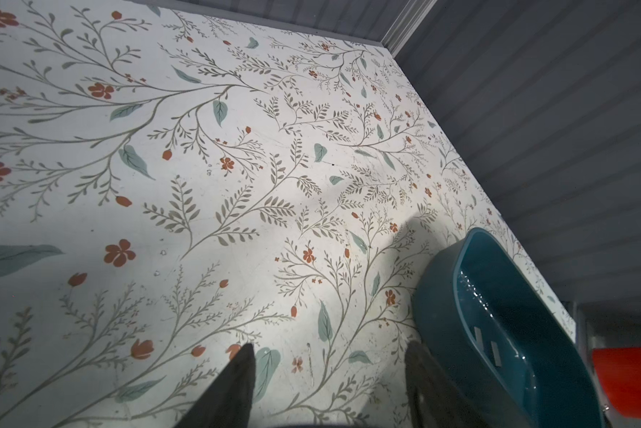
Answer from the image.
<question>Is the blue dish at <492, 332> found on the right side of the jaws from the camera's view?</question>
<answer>yep</answer>
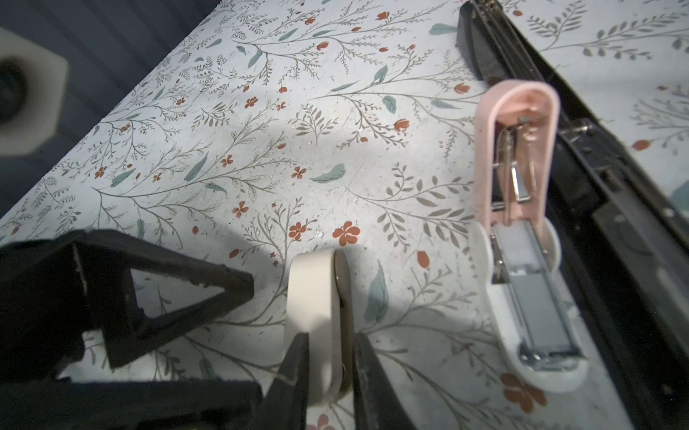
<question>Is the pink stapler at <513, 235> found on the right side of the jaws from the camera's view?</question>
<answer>yep</answer>
